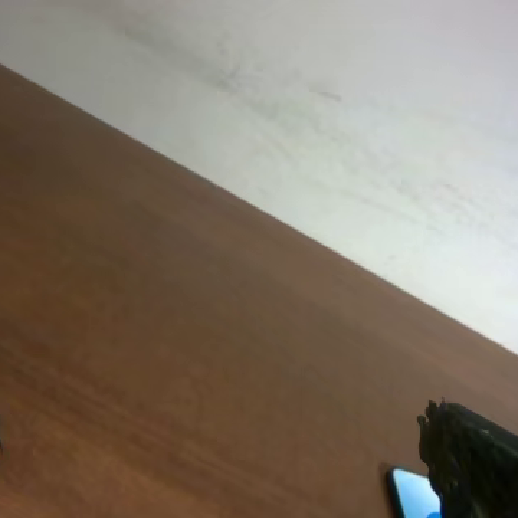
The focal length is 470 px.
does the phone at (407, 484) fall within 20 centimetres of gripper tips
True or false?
False.

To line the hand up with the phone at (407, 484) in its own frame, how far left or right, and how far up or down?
Right: 14.0 centimetres, down: 22.7 centimetres.

